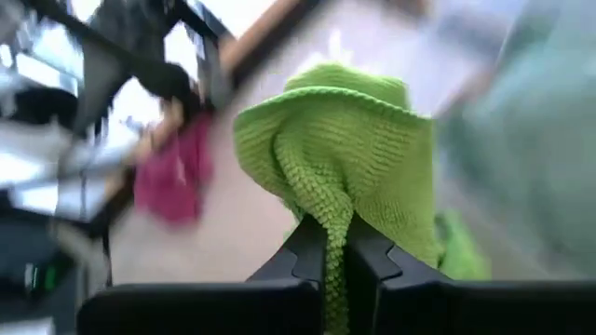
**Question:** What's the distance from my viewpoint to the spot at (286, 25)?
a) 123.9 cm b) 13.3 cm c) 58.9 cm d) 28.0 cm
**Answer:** c) 58.9 cm

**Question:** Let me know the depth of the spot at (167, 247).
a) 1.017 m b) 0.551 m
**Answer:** b) 0.551 m

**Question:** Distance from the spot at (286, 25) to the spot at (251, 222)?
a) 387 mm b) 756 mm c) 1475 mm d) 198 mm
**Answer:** a) 387 mm

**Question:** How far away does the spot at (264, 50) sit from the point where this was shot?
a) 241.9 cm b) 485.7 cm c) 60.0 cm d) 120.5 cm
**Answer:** c) 60.0 cm

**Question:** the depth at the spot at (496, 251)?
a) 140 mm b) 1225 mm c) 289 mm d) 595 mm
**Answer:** c) 289 mm

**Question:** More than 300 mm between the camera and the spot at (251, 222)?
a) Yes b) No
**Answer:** a) Yes

